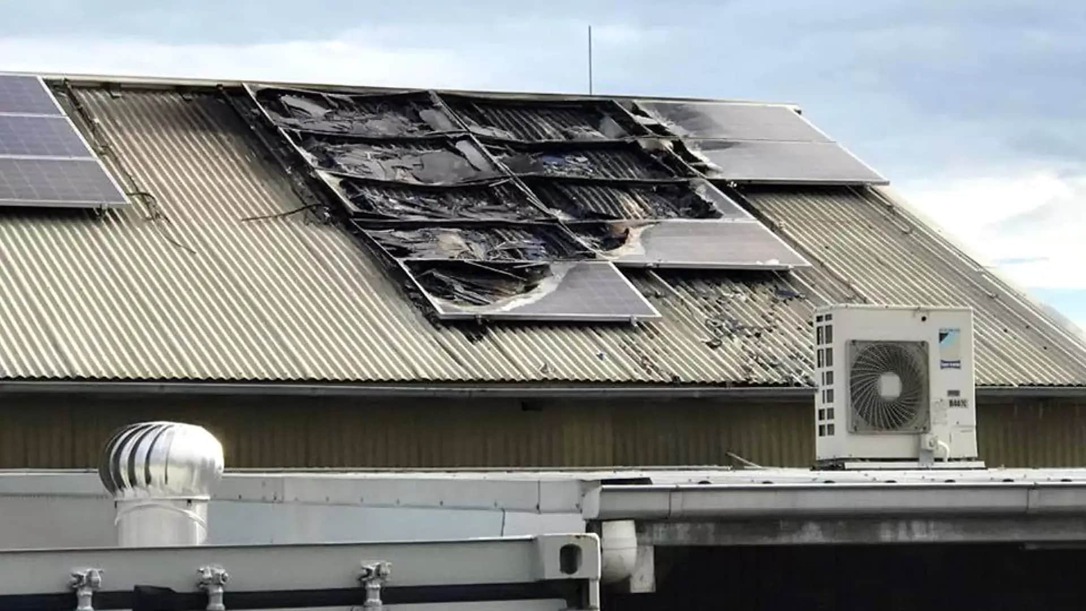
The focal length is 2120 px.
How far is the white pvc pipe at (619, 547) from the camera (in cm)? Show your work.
Opposite edges: (618, 520), (620, 581)
Physical size ≈ 35.1 cm
Size in the image = √((620 − 618)² + (581 − 520)²) = 61 px
Distance from the camera = focal length × physical size ÷ size in the image = 2120 × 35.1 ÷ 61 = 1219.9 cm
